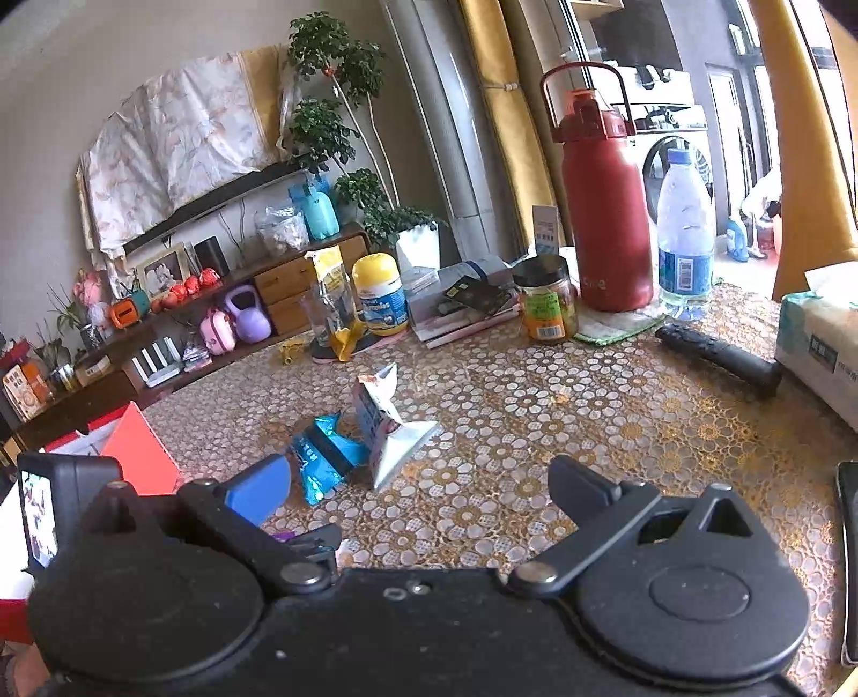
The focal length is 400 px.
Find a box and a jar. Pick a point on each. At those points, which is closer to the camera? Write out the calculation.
Box: pixel (123, 434), depth ≈ 31.4 cm
Jar: pixel (546, 291), depth ≈ 38.7 cm
Compare the depths: 31.4 < 38.7
Closer to the camera: box
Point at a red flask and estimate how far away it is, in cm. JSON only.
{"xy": [603, 180], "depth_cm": 36.4}
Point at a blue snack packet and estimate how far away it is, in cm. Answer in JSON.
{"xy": [326, 453], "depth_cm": 31.9}
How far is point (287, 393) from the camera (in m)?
0.496
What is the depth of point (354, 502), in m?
0.303
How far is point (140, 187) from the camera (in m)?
1.416
